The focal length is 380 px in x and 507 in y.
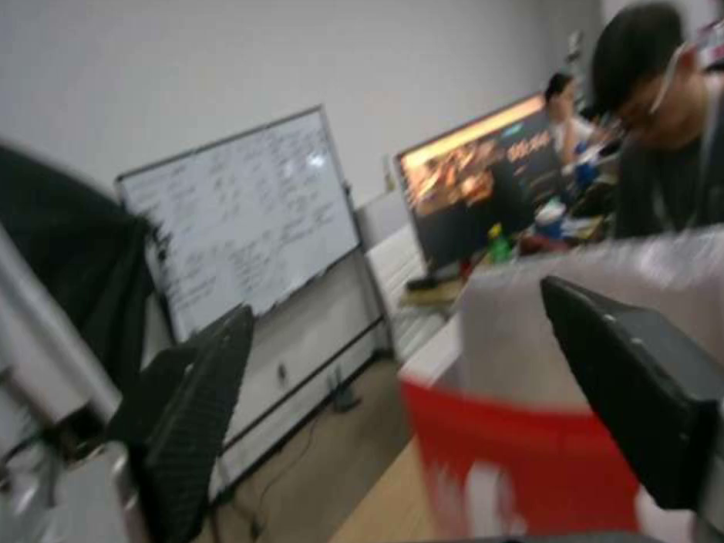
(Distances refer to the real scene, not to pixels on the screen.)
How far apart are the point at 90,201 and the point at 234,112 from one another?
1.570 meters

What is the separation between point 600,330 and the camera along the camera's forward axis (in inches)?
3.76

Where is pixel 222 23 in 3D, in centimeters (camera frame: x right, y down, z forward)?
(-88.0, -117.3, 236.3)

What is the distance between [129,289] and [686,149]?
52.94 inches

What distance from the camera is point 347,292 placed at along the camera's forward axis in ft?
9.853

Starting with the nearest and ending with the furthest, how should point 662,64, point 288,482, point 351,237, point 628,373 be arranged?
point 628,373
point 662,64
point 288,482
point 351,237

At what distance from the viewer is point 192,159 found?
2.179 m

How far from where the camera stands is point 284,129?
2.526 meters

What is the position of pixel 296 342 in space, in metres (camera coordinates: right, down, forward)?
(-0.473, 0.383, 2.727)

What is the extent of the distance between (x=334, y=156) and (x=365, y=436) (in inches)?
58.07

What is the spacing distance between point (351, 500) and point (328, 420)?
0.738m

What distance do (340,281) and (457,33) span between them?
81.47 inches

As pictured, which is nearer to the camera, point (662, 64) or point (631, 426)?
point (631, 426)

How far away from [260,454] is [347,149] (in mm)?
1734

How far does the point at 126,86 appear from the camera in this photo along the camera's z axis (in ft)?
6.802

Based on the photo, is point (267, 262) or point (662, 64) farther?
point (267, 262)

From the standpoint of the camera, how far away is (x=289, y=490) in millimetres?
2013

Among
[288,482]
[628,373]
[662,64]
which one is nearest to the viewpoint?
[628,373]

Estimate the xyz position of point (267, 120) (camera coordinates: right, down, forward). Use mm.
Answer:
(-631, -754, 2510)

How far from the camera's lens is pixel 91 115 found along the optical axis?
198.2 cm

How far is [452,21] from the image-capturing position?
344.2 centimetres

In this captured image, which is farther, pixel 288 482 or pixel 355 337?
pixel 355 337

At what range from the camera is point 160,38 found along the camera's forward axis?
217.1 centimetres
